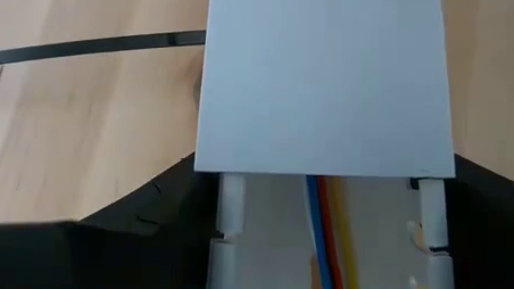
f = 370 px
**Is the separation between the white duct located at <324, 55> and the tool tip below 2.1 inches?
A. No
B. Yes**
B

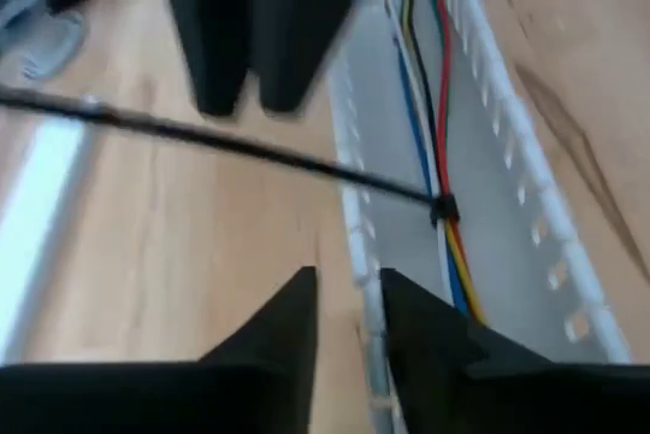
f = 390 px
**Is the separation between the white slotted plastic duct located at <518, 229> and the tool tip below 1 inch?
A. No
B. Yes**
A

